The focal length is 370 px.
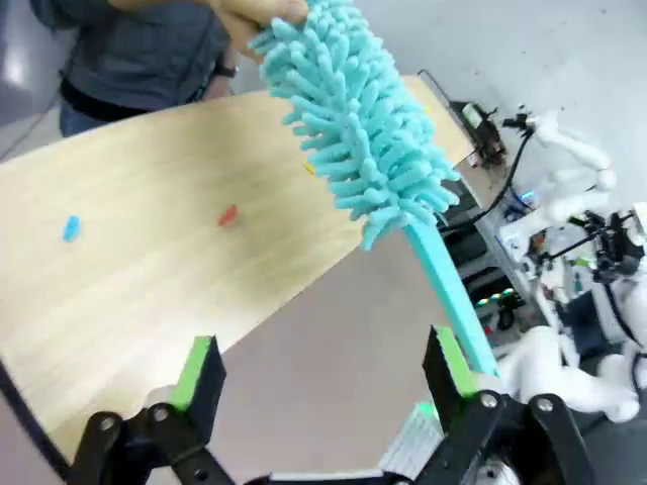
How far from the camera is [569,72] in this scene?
237.8cm

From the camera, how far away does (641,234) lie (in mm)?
513

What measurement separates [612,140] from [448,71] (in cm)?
164.8

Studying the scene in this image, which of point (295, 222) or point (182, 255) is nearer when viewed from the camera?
point (182, 255)

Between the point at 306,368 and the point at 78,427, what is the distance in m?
0.527

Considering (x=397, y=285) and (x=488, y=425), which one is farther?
(x=397, y=285)

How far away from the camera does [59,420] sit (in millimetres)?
151

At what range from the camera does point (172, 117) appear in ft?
0.935

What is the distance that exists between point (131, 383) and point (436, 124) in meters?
0.637

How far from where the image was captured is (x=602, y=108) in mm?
2330

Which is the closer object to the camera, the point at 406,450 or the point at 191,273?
the point at 191,273

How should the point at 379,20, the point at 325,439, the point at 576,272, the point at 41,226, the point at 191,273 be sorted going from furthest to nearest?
the point at 379,20 > the point at 576,272 > the point at 325,439 > the point at 191,273 > the point at 41,226

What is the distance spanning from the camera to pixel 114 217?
222 millimetres

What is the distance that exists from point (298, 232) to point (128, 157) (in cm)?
15.6

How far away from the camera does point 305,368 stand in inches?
25.92

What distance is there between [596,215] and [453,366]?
69.3cm

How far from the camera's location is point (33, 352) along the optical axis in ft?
0.515

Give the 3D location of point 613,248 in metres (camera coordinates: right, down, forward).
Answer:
(0.549, 0.000, 0.548)

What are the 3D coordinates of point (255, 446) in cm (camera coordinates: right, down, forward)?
(-11.5, 32.5, 53.4)

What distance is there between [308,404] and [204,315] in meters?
0.460

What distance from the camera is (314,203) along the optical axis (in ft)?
1.137

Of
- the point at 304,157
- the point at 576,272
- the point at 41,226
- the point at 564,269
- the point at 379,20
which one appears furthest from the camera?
the point at 379,20

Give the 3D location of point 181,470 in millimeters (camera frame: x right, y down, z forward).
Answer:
(-35, 54, 73)
